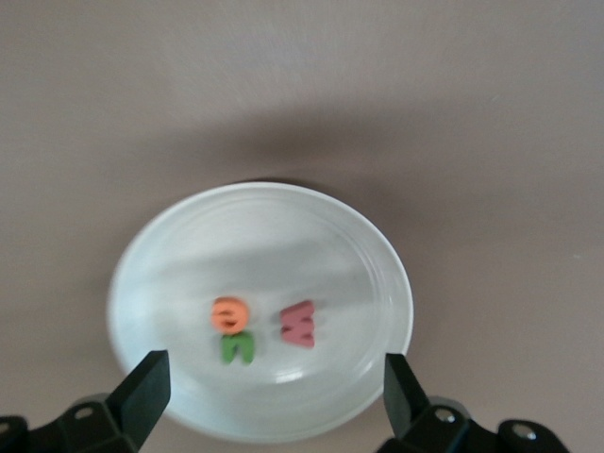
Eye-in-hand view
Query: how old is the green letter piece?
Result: Can't tell from the photo.
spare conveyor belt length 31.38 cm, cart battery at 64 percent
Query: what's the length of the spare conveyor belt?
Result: The spare conveyor belt is 31.38 cm long.
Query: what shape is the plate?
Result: The plate is round, though it looks slightly oval from this angle.
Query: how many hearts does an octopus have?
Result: three
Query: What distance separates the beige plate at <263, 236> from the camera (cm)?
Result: approximately 24.3 centimetres
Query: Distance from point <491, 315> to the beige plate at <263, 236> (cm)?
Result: approximately 18.1 centimetres
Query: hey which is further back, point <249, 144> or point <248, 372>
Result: point <248, 372>
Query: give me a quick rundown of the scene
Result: A pale plate sits on a plain beige-gray surface with three small letter-shaped pieces on it, one orange, one green and one pinkish red. Two black gripper fingers reach in from the bottom corners. The image is a bit blurry and there's a soft shadow behind the plate.
